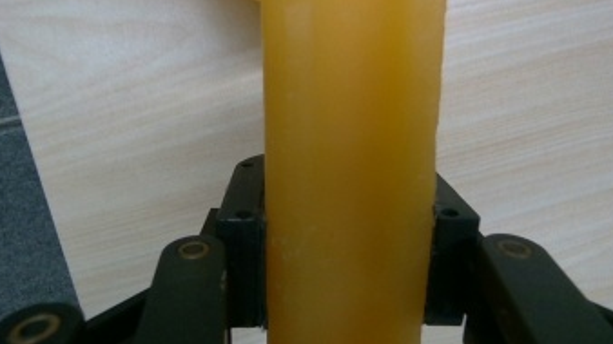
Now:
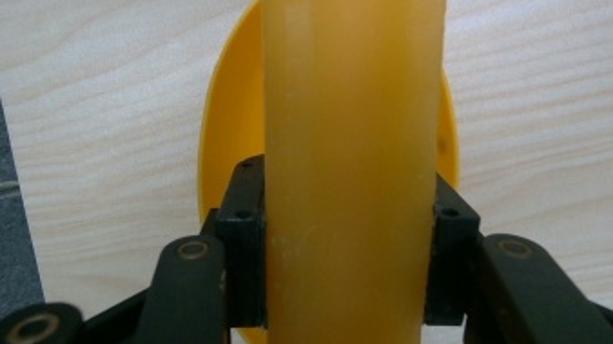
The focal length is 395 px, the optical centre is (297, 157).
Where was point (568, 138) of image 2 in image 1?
out of view
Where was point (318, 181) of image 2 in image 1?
moved
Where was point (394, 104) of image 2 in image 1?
moved
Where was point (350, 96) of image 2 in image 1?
moved
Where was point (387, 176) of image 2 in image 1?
moved
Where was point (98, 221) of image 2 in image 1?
out of view
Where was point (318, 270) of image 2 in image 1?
moved
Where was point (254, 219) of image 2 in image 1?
on the gripper
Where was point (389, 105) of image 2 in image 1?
moved
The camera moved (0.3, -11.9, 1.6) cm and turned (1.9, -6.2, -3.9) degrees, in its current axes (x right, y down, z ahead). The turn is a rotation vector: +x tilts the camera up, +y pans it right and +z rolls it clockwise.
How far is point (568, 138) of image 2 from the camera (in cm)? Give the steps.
In image 1: out of view, so can't triangulate
Depth by eye ≈ 17.4 cm
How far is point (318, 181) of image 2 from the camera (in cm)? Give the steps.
In image 1: it moved, so can't triangulate
Depth by eye ≈ 6.9 cm
